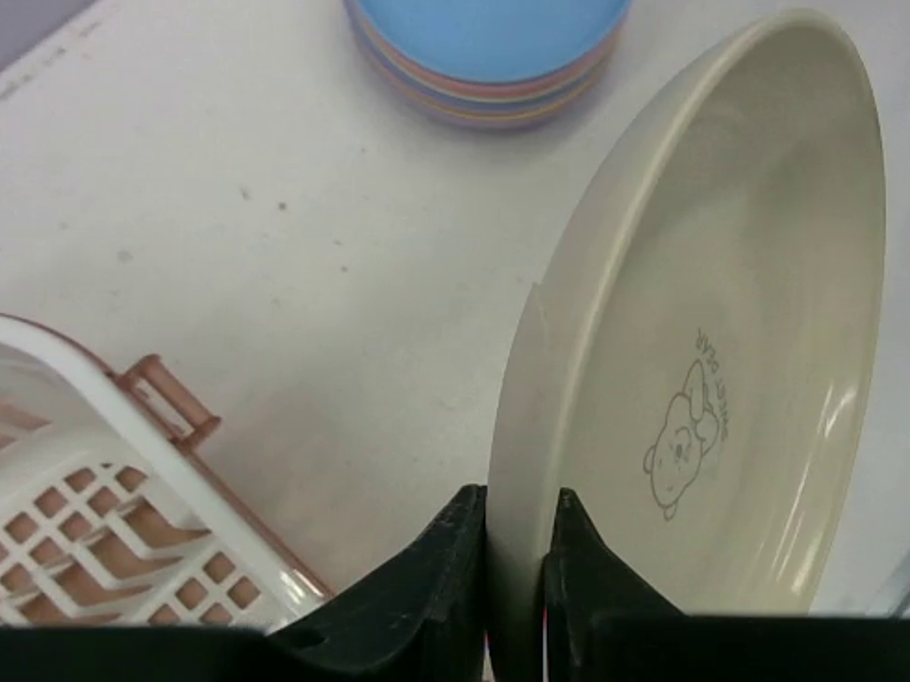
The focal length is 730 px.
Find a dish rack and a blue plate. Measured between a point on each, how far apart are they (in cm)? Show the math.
Dish rack: pixel (88, 516), depth ≈ 43.7 cm
Blue plate: pixel (492, 26), depth ≈ 47.4 cm
Difference across the image ≈ 40.1 cm
Depth difference = 47.4 - 43.7 = 3.7 cm
Straight-line distance = √(difference across the image² + depth difference²) = √(40.1² + 3.7²) = 40.3 cm
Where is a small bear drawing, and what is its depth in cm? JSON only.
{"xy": [690, 432], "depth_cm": 19.7}
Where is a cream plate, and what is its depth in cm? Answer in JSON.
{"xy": [690, 367], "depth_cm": 19.0}
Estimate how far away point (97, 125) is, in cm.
49.4
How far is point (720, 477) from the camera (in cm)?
21.7
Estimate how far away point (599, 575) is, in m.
0.096
